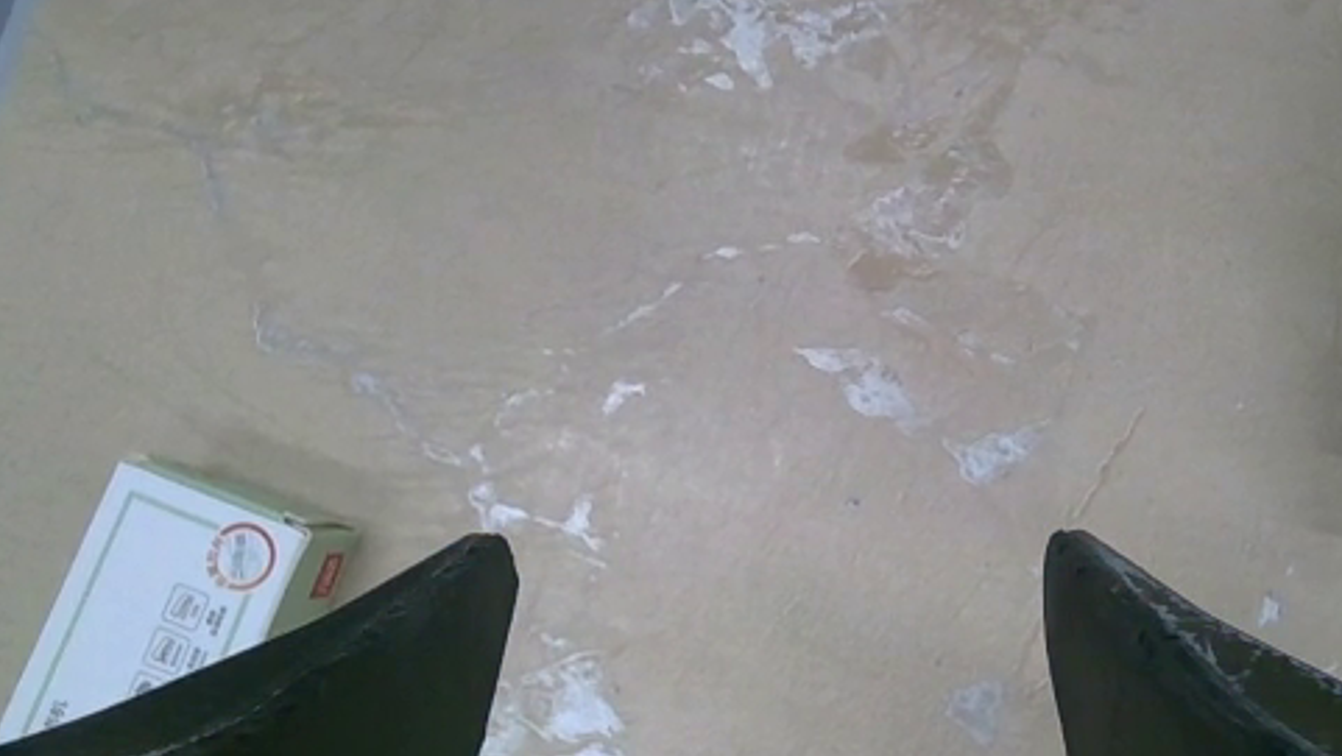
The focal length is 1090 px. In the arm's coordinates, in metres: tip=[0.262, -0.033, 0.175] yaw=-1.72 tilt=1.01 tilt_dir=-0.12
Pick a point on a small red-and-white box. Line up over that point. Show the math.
Small red-and-white box: at (166, 592)
Spot straight below the gripper: (828, 564)
Error right in the image ≈ -0.169 m
Error up in the image ≈ -0.007 m
Image right, in the arm's axes = (cos(yaw), sin(yaw)) = (cos(-1.72), sin(-1.72)) = (-0.149, -0.989)
Image up, in the arm's axes = (-sin(yaw), cos(yaw)) = (0.989, -0.149)
Move = error right × image right + error up × image up = -0.169 × (-0.149, -0.989) + (-0.007) × (0.989, -0.149) = (0.018, 0.168) m
New position = tip + move = (0.262, -0.033) + (0.018, 0.168) = (0.280, 0.135) m
Length of the move = √(0.018² + 0.168²) = 0.169 m
Lined up already (within 0.02 m)? 0.169 ≥ 0.02, so no
